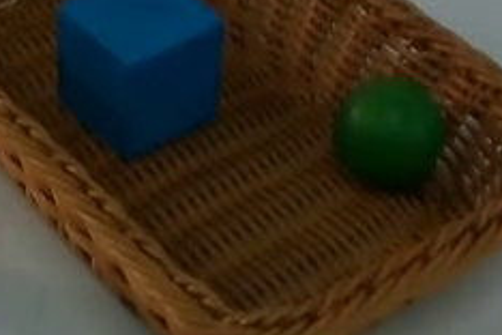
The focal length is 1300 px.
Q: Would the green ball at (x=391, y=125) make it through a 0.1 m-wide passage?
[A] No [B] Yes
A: [B]
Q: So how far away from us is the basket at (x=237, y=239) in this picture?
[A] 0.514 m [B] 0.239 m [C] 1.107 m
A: [A]
